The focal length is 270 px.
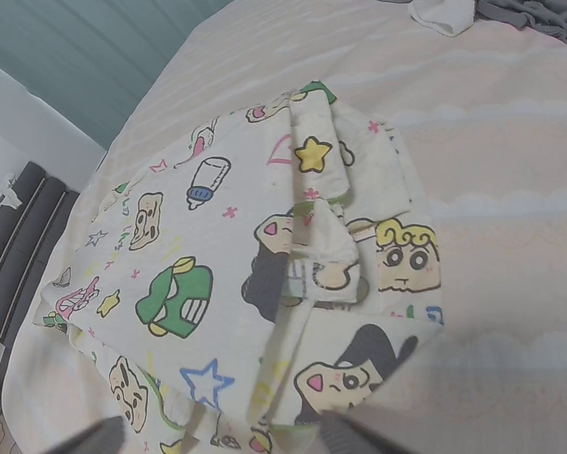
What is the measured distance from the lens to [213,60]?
51.6 centimetres

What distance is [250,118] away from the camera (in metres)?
0.180

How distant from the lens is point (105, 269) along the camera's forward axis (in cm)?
17.9

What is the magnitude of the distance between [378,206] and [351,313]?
0.067 m

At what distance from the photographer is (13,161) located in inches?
48.00

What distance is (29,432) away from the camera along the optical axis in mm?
153

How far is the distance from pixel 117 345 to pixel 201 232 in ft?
0.267

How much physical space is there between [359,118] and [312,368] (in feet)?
0.483

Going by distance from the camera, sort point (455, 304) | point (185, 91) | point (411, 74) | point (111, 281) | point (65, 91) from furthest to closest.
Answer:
point (65, 91) → point (185, 91) → point (411, 74) → point (111, 281) → point (455, 304)

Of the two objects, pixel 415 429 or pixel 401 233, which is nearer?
pixel 415 429

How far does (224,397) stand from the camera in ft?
0.285

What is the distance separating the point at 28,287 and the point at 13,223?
1.409ft

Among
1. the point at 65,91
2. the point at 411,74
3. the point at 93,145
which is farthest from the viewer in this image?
the point at 93,145

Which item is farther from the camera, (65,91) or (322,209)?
(65,91)

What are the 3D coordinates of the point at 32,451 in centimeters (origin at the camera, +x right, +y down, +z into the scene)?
(-26.3, 23.6, 13.7)

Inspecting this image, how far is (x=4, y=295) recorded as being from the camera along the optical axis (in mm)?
981

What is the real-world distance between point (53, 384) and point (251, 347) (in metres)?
0.270

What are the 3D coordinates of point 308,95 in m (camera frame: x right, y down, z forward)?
(0.018, -0.083, 0.169)

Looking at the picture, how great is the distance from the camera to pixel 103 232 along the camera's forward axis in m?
0.216

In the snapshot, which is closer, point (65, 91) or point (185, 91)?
point (185, 91)

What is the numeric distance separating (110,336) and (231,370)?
0.086m

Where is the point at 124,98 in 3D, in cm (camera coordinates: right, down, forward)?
(-101.4, -92.9, 157.3)

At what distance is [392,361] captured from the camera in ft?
0.310
